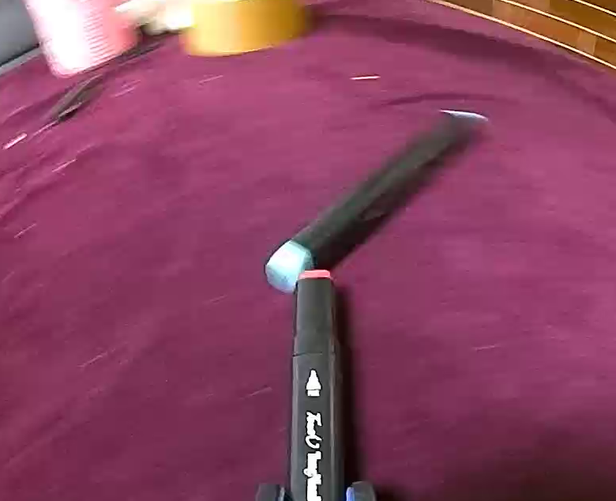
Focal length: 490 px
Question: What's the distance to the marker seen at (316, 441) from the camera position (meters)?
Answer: 0.119

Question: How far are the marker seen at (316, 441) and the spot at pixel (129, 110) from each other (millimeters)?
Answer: 292

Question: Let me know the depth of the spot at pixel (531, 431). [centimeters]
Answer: 12.9

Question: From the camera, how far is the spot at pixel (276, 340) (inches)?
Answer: 6.4

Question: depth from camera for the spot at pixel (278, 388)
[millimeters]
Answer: 149

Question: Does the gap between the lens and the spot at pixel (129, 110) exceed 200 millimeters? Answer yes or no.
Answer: Yes

